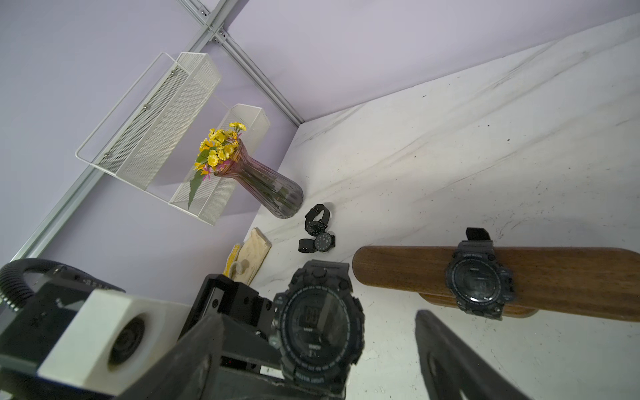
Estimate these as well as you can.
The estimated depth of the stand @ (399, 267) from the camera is 11 in.
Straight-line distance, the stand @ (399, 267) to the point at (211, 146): 17 in.
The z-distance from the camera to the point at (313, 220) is 21 in.
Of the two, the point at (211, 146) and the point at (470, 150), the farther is the point at (211, 146).
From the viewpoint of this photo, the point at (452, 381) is 3 in away.
